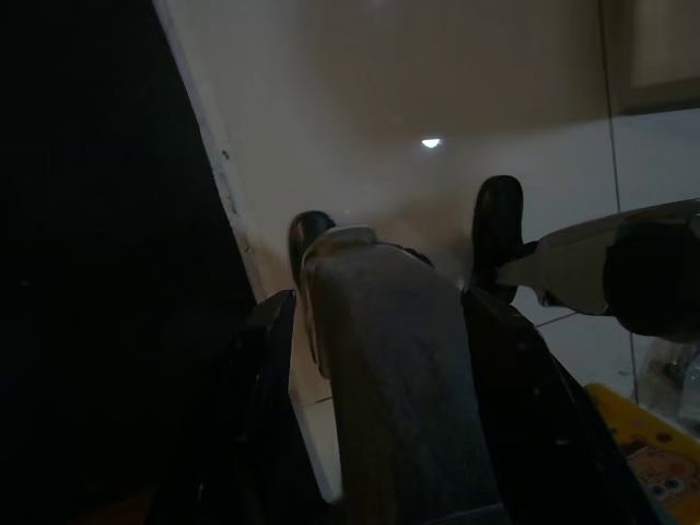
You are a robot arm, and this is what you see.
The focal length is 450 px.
which one closer to camera, the spot at (251, 237) or the spot at (405, 292)?
It looks like the spot at (405, 292) is nearer.

Say how much deeper the spot at (504, 228) sits than the spot at (559, 386).
My estimate is 53.5 cm.

Estimate depth: the spot at (298, 86).
Around 55.7 cm.

Using depth, how far is the spot at (504, 228) from the spot at (405, 292)?
Best guess: 49.7 cm.

Q: distance between the spot at (263, 337) and the spot at (251, 237)?
They're about 49.4 cm apart.

